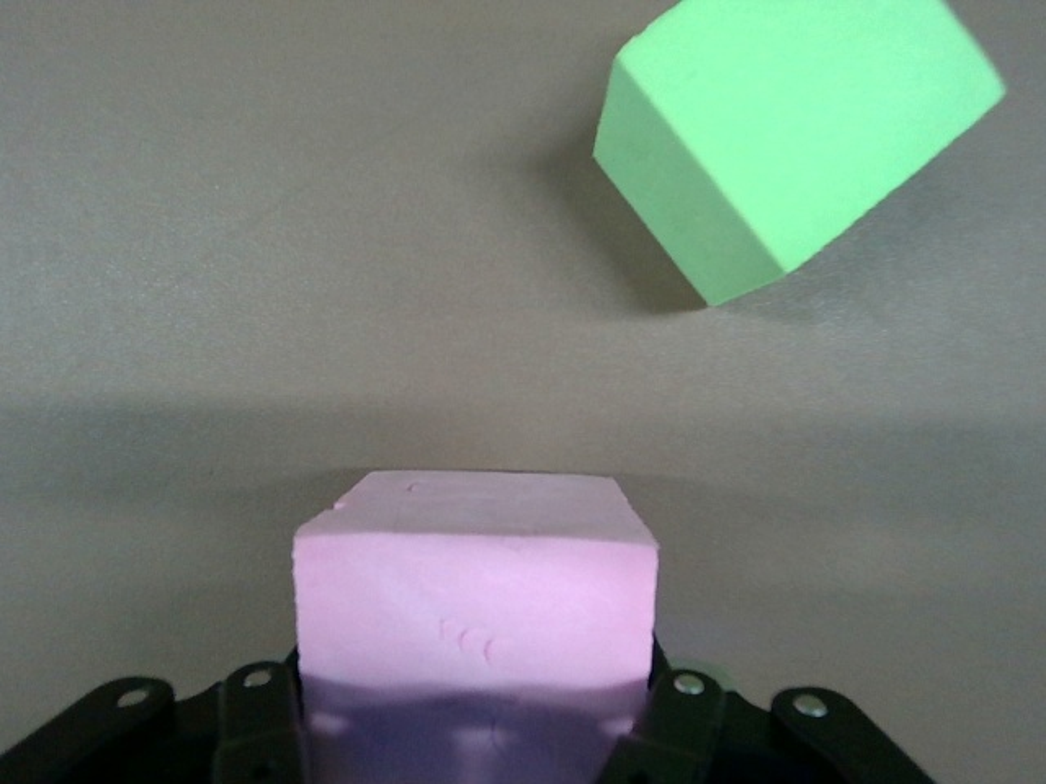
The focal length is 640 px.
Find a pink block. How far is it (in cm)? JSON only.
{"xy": [478, 605], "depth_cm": 10.7}
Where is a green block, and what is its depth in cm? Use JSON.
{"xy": [760, 121], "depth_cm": 13.0}
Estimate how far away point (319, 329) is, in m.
0.189
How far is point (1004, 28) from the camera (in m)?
0.189
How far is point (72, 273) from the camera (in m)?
0.186
